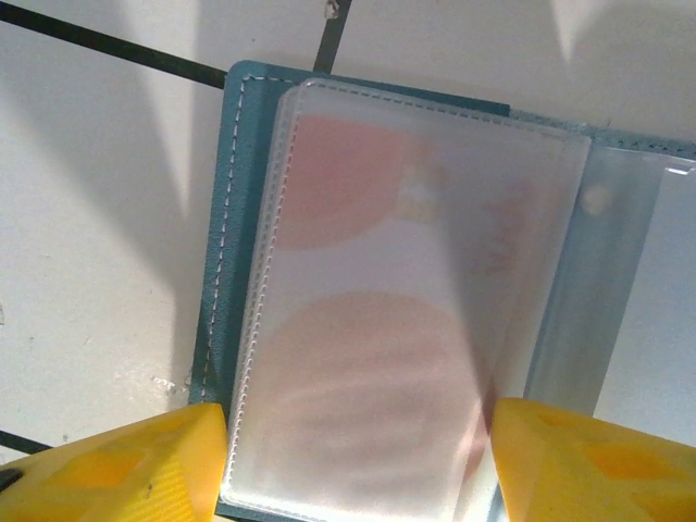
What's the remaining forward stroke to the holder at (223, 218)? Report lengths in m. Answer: 0.022 m from the fingertips.
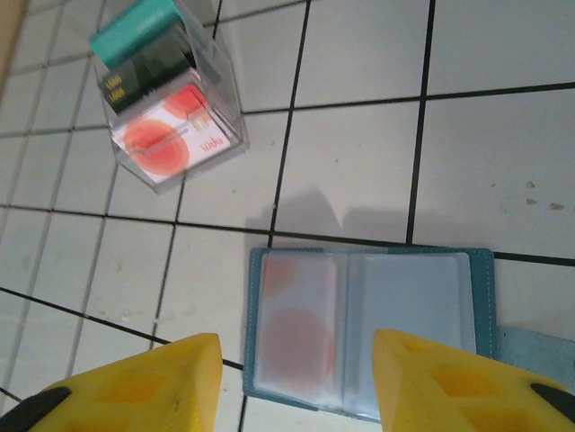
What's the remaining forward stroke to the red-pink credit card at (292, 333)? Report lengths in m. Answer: 0.109 m from the fingertips.
